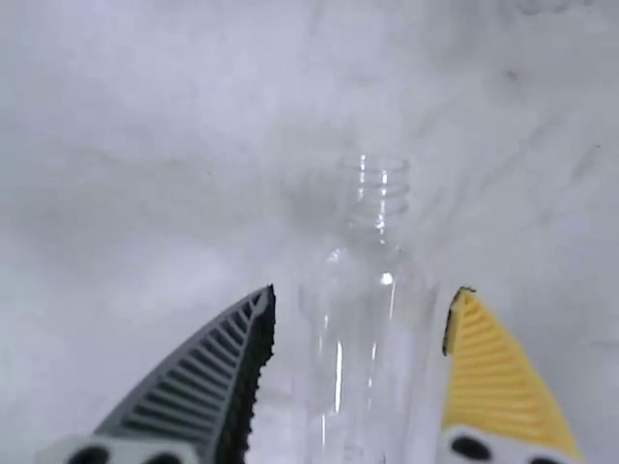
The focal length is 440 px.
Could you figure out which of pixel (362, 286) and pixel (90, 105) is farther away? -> pixel (362, 286)
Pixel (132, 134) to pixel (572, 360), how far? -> around 17 centimeters
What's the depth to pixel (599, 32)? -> around 12 centimeters
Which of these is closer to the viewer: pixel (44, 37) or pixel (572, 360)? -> pixel (44, 37)
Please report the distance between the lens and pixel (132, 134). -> around 13 centimeters
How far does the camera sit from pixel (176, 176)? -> around 14 centimeters
